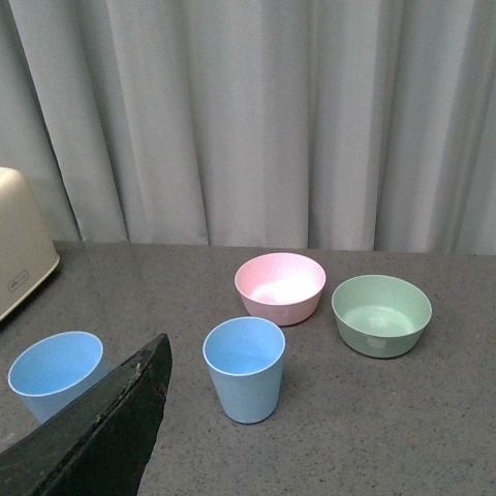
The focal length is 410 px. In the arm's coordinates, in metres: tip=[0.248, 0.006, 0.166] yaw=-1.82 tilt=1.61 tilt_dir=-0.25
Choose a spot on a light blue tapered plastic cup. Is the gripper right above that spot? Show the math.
Light blue tapered plastic cup: at (243, 348)
Where the gripper would land: below the image
Gap right in the image ~ -0.072 m
Gap up in the image ~ 0.254 m
Image right, in the arm's axes = (cos(yaw), sin(yaw)) = (cos(-1.82), sin(-1.82)) = (-0.247, -0.969)
Image up, in the arm's axes = (-sin(yaw), cos(yaw)) = (0.969, -0.247)
Move = gap right * image right + gap up * image up = -0.072 * (-0.247, -0.969) + 0.254 * (0.969, -0.247) = (0.264, 0.007) m
Target = tip + move = (0.248, 0.006) + (0.264, 0.007) = (0.512, 0.013) m
Length of the move = sqrt(0.264**2 + 0.007**2) = 0.264 m
Lined up (within 0.02 m)? 0.264 >= 0.02, so no
